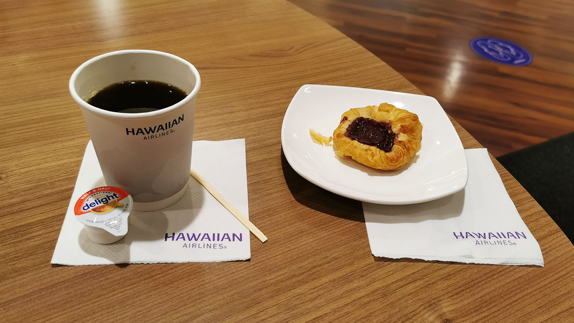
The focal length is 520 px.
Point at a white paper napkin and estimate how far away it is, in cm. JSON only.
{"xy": [172, 221], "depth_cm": 35.0}
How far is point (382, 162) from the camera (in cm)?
38.0
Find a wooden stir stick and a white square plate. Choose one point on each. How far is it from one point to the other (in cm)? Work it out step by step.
Wooden stir stick: pixel (229, 206), depth ≈ 36.4 cm
White square plate: pixel (360, 177), depth ≈ 38.5 cm
Difference in the image plane ≈ 9.7 cm
Depth difference = 38.5 - 36.4 = 2.1 cm
Distance = √(difference in the image plane² + depth difference²) = √(9.7² + 2.1²) = 9.9 cm
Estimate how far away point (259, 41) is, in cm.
54.1
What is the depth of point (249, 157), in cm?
40.9
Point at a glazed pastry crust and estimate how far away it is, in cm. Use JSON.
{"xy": [373, 153], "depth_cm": 38.5}
